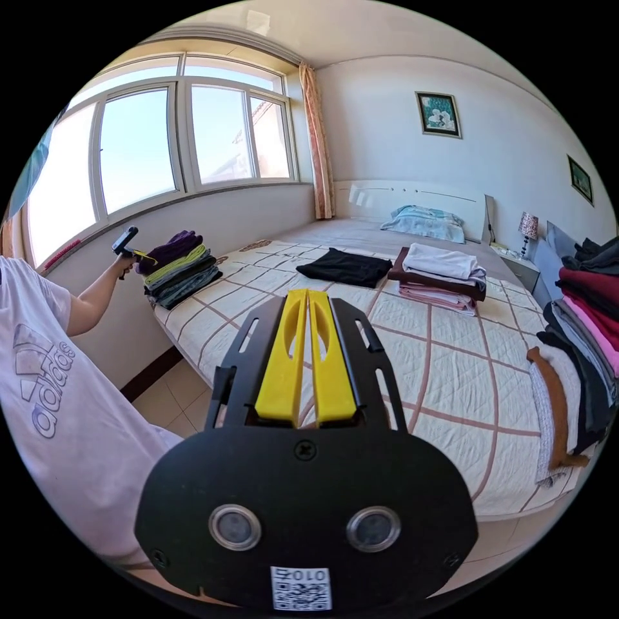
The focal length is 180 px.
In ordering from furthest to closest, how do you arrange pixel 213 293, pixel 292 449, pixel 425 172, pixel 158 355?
pixel 425 172 > pixel 158 355 > pixel 213 293 > pixel 292 449

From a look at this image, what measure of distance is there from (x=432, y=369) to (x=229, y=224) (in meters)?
1.52

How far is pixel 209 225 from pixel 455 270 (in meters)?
1.45

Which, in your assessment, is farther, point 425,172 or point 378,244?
point 425,172

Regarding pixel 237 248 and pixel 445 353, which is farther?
pixel 237 248

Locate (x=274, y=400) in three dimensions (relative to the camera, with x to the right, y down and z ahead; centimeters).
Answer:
(-1.3, 3.2, 6.4)

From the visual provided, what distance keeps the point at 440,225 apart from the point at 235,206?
1.79 meters

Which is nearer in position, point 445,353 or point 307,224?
point 445,353

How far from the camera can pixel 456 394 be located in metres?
0.27

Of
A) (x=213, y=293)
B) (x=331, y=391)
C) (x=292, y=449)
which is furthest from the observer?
(x=213, y=293)

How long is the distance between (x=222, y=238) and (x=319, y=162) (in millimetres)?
1427

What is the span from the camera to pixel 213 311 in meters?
0.61

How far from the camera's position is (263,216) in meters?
1.46

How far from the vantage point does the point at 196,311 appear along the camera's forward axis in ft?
2.06

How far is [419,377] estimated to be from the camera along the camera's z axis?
318 mm

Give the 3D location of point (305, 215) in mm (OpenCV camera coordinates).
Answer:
(-39, -1161, 1881)

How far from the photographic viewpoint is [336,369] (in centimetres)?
7.5

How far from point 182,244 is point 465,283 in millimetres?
1125

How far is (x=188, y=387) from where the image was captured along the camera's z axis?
1036 millimetres

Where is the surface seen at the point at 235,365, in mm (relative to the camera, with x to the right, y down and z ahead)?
(-33, 22, 75)

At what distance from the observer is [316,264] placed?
0.79 m

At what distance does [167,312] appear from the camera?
685 millimetres

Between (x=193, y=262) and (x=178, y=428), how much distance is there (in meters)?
0.96
